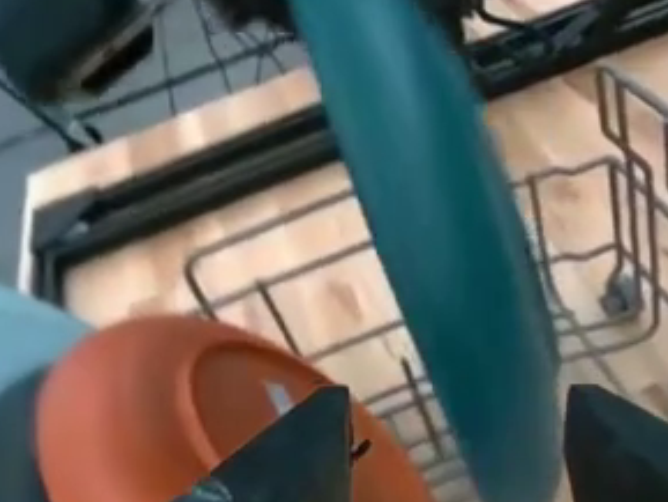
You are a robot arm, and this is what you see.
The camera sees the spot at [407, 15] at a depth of 18.5 cm.
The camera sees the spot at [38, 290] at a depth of 61.7 cm.
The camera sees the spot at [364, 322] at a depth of 50.8 cm.
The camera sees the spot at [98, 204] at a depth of 67.9 cm.
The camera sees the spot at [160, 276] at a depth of 60.6 cm.
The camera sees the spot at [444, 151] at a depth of 17.4 cm.
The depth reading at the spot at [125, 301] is 59.6 cm.
